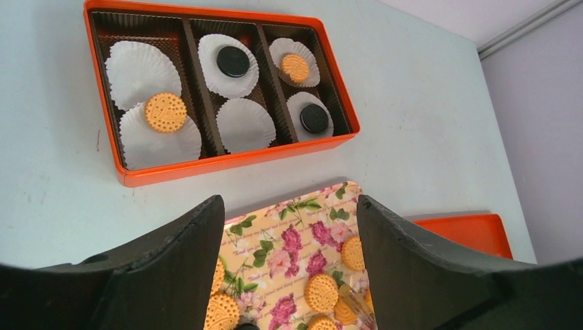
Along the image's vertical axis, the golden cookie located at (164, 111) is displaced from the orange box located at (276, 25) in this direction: down.
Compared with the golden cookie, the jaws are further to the right in the image.
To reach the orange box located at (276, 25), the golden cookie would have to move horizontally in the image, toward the right.
